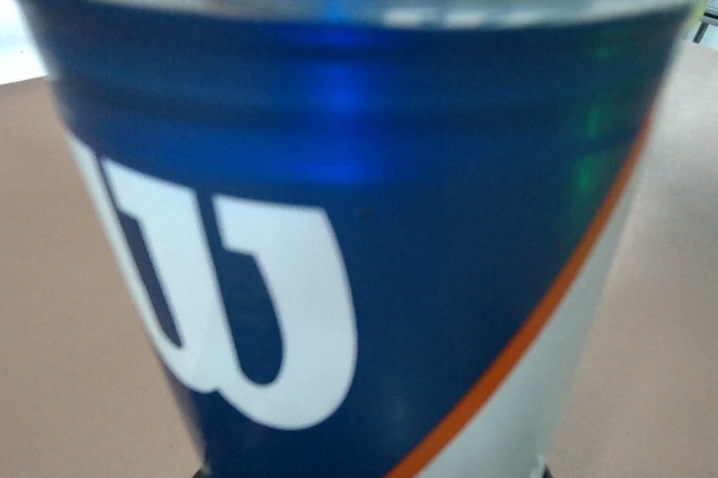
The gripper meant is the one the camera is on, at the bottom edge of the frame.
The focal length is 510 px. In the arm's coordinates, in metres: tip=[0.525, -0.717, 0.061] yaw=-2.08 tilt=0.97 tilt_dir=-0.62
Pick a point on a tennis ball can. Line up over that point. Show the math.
Tennis ball can: pixel (371, 284)
Going straight down, the gripper lands at: (382, 468)
Error right in the image ≈ -0.013 m
Error up in the image ≈ -0.029 m (measured parallel to the ground, though from here the point appears above the landing spot)
Image right, in the arm's axes = (cos(yaw), sin(yaw)) = (cos(-2.08), sin(-2.08)) = (-0.487, -0.873)
Image up, in the arm's axes = (-sin(yaw), cos(yaw)) = (0.873, -0.487)
Move = error right × image right + error up × image up = -0.013 × (-0.487, -0.873) + (-0.029) × (0.873, -0.487) = (-0.019, 0.025) m
Goal = tip + move = (0.525, -0.717) + (-0.019, 0.025) = (0.506, -0.692) m
Distance to move = √((-0.019)² + 0.025²) = 0.031 m
Lined up before moving (within 0.02 m)? 0.031 ≥ 0.02, so no
